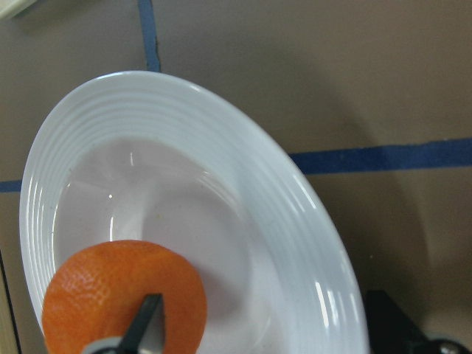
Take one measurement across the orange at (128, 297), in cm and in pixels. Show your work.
Real size ≈ 7.2 cm
Opposite edges: (45, 297), (204, 297)
Apparent size = 204 - 45 = 159 px
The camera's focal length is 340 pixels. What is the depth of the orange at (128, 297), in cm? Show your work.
Distance from the camera = focal length × real size / apparent size = 340 × 7.2 / 159 = 15.4 cm
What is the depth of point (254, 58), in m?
0.160
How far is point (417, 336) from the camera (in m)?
0.111
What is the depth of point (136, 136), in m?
0.173
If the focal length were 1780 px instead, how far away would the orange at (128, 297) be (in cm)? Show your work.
Distance from the camera = focal length × real size / apparent size = 1780 × 7.2 / 159 = 80.6 cm
